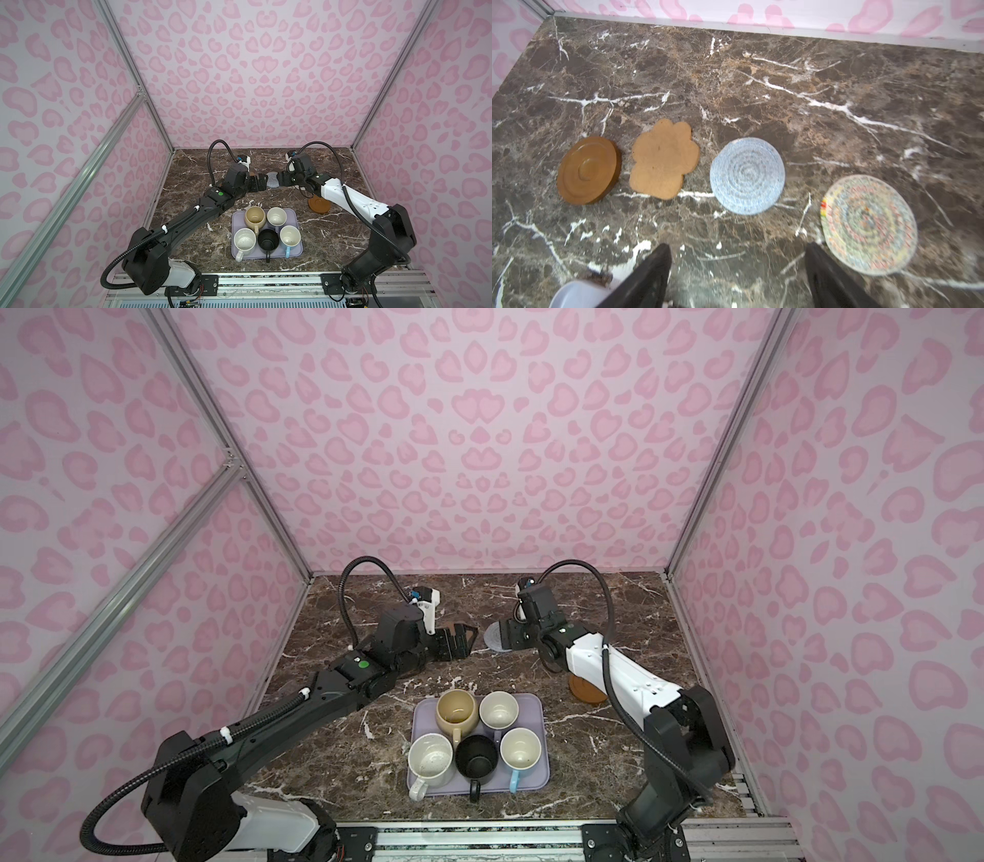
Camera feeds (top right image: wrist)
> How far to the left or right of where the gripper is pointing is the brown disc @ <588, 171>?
Left 24.5 centimeters.
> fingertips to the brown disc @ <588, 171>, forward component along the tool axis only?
Approx. 18.8 centimeters.
